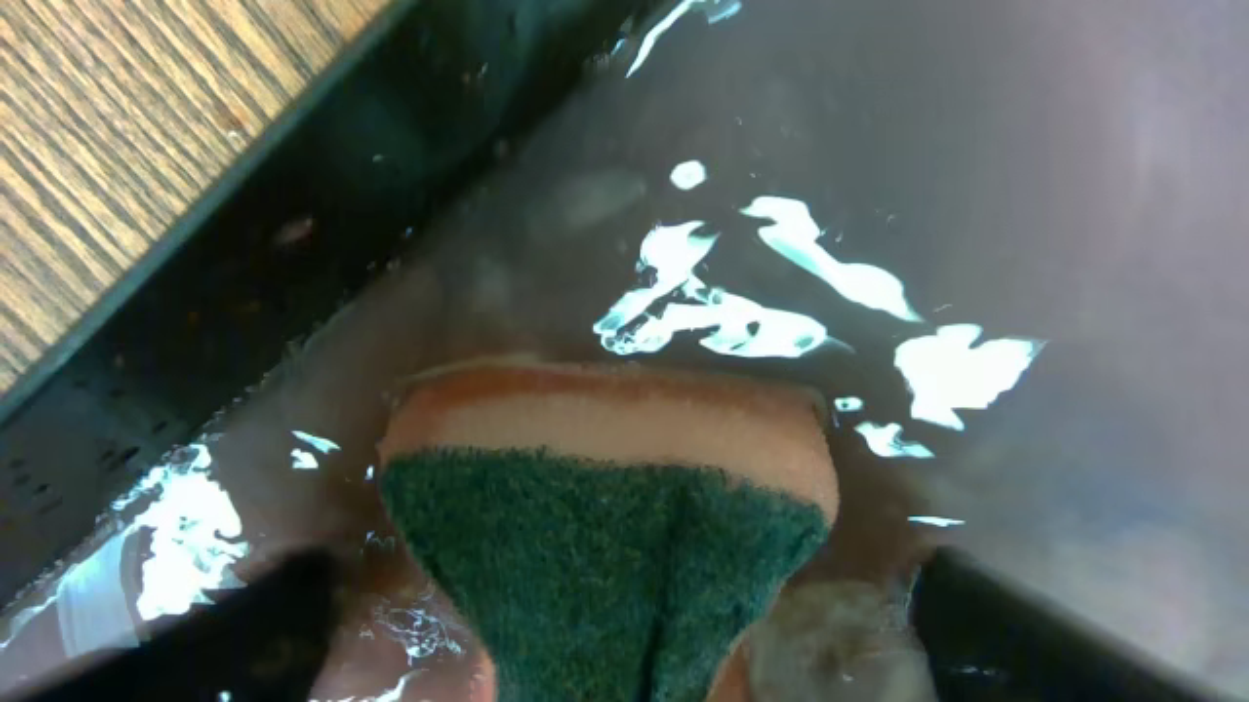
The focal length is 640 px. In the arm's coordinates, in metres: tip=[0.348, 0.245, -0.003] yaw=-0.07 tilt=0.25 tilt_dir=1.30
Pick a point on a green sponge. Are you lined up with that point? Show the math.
Green sponge: pixel (609, 566)
Where the gripper would land: (619, 577)
Gap right in the image ≈ -0.002 m
Gap up in the image ≈ 0.015 m
Image right, in the arm's axes = (cos(yaw), sin(yaw)) = (cos(-0.07), sin(-0.07)) = (0.998, -0.070)
Image up, in the arm's axes = (-sin(yaw), cos(yaw)) = (0.070, 0.998)
Move = gap right × image right + gap up × image up = -0.002 × (0.998, -0.070) + 0.015 × (0.070, 0.998) = (-0.001, 0.015) m
Goal = tip + move = (0.348, 0.245) + (-0.001, 0.015) = (0.347, 0.260) m
Distance to move = √((-0.001)² + 0.015²) = 0.015 m
Lined up (within 0.02 m)? 0.015 < 0.02, so yes
